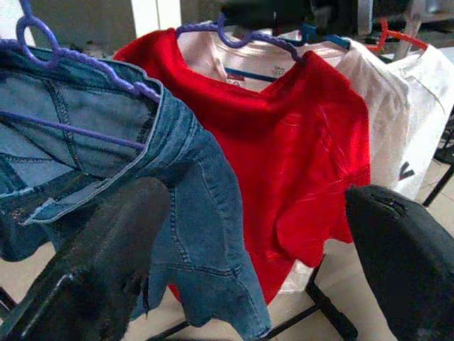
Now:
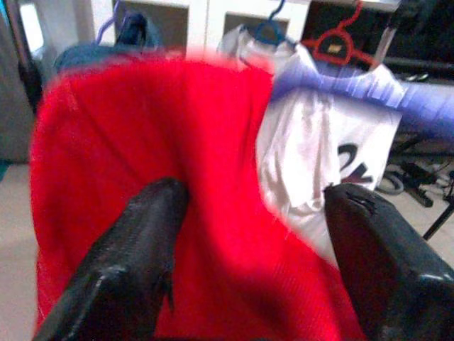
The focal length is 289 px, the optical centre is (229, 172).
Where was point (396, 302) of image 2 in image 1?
on the gripper
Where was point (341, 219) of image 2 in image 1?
on the gripper
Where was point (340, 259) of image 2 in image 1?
on the gripper
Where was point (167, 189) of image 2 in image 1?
moved
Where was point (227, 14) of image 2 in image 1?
out of view
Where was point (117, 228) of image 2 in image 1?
on the gripper
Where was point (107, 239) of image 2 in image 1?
on the gripper
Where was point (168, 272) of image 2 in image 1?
on the gripper
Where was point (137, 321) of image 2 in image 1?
on the gripper
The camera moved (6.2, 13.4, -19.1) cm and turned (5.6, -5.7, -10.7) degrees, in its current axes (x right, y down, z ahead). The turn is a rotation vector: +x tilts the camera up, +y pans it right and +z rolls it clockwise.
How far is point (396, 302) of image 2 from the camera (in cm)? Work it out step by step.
Same point in image 1: it moves with the camera, so can't triangulate
Depth ≈ 6.2 cm
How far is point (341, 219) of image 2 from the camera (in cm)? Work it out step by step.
Same point in image 1: it moves with the camera, so can't triangulate
Depth ≈ 8.9 cm
